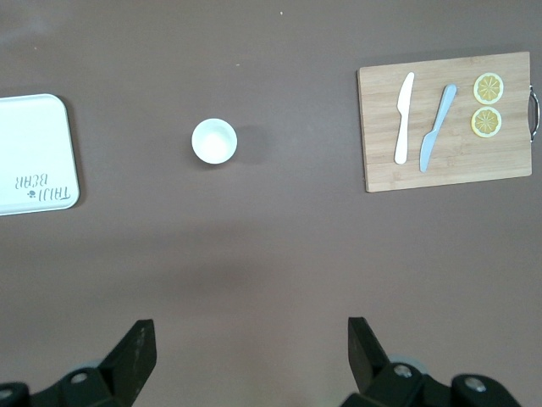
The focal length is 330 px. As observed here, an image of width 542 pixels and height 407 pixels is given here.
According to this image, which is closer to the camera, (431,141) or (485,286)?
(431,141)

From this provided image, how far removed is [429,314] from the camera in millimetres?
681

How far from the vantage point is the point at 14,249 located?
0.652 metres

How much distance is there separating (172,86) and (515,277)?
79.7 centimetres

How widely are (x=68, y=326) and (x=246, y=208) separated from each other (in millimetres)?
444

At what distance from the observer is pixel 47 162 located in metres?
0.633

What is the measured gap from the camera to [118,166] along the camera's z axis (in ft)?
2.099

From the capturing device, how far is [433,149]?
2.087 feet

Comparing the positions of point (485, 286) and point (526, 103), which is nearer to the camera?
point (526, 103)

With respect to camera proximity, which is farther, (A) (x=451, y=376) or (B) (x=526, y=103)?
(A) (x=451, y=376)

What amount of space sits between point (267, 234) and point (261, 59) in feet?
1.111

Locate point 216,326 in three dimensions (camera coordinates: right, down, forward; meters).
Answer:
(-0.117, 0.250, 0.675)

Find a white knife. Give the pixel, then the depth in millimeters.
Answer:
(405, 117), 627 millimeters

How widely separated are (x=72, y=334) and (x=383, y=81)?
0.803 m

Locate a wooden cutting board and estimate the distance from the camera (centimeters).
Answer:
(445, 120), 63.1 centimeters

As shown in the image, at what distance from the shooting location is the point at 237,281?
2.189 ft

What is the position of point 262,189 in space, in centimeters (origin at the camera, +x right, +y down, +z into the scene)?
(-2.2, -3.0, 65.0)

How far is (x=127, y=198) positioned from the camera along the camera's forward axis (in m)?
0.646

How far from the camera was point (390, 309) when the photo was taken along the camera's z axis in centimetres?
67.9
